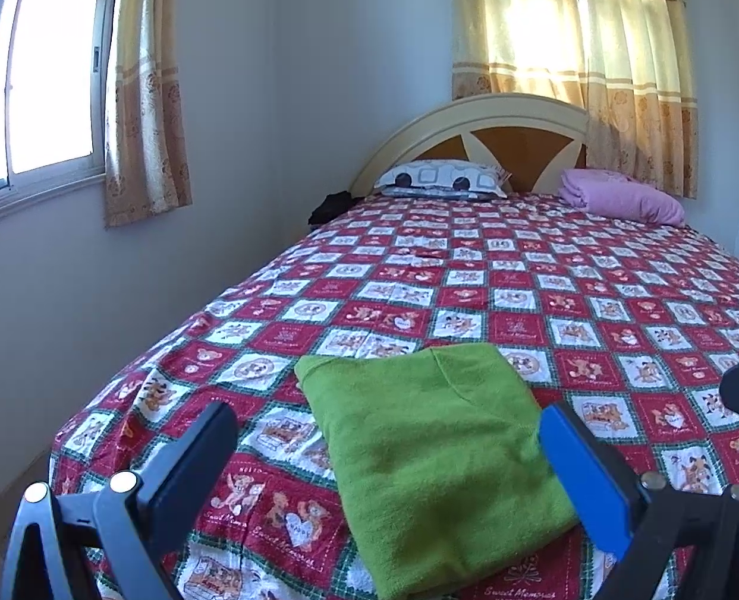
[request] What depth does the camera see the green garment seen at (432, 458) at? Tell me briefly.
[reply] Its depth is about 260 mm.
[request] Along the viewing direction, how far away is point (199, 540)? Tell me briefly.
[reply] Estimated at 233 mm.
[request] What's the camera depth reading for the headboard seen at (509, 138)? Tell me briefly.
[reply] It's about 1635 mm away.
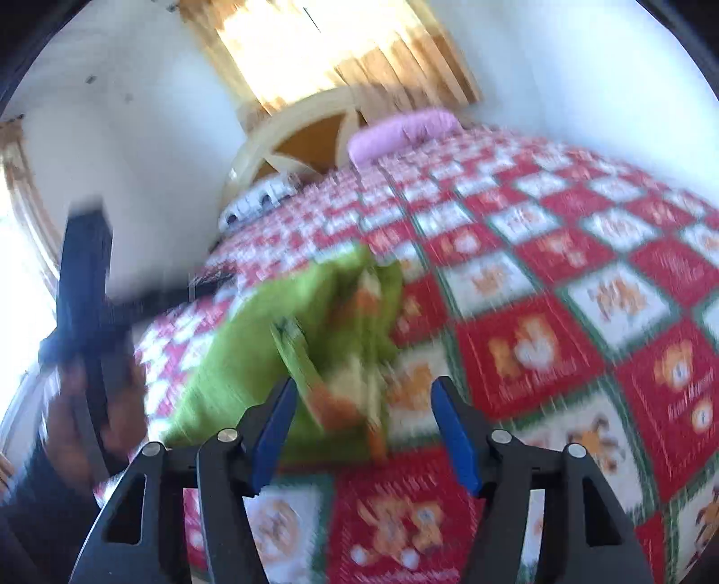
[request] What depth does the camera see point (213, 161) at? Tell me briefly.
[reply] Its depth is about 1540 mm.
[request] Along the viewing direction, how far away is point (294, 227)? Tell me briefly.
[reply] Estimated at 729 mm.
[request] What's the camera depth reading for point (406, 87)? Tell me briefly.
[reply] It's about 1187 mm away.
